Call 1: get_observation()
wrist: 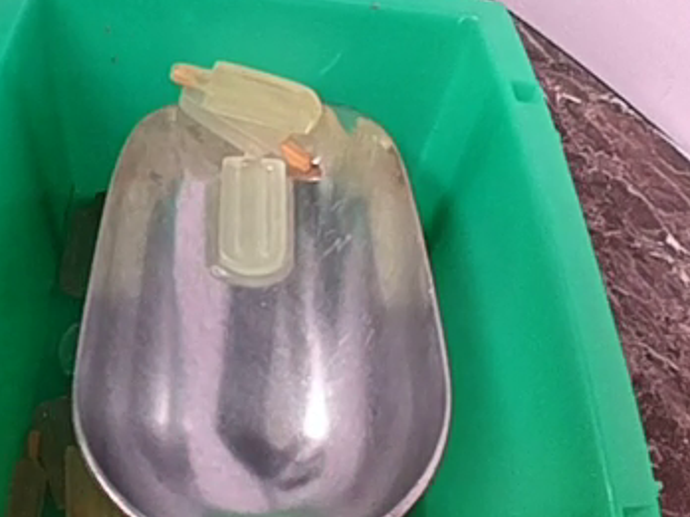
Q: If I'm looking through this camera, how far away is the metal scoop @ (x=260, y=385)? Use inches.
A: 4.4 inches
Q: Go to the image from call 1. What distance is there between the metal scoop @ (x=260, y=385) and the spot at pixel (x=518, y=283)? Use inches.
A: 2.1 inches
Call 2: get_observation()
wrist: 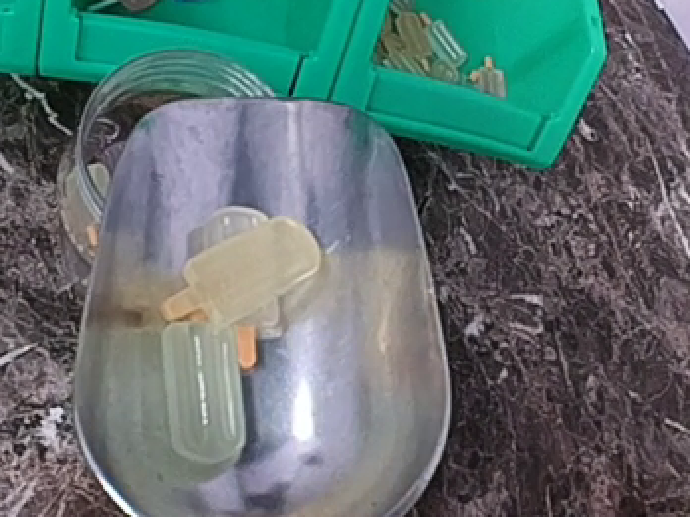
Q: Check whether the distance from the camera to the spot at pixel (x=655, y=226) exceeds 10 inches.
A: Yes
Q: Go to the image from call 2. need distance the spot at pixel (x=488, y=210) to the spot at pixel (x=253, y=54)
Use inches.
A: 7.0 inches
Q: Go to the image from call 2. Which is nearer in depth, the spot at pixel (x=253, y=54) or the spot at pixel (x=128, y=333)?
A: The spot at pixel (x=128, y=333)
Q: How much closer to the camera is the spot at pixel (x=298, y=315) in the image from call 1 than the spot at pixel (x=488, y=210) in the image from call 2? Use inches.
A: 10.1 inches
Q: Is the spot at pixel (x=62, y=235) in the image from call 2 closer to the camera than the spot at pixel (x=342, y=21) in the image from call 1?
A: No
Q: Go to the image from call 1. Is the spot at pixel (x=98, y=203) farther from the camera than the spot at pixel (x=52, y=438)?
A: Yes
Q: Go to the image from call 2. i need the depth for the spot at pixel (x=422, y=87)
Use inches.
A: 11.2 inches
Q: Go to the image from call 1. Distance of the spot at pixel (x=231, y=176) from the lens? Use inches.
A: 5.3 inches
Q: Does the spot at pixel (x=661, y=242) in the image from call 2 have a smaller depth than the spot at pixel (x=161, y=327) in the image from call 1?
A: No
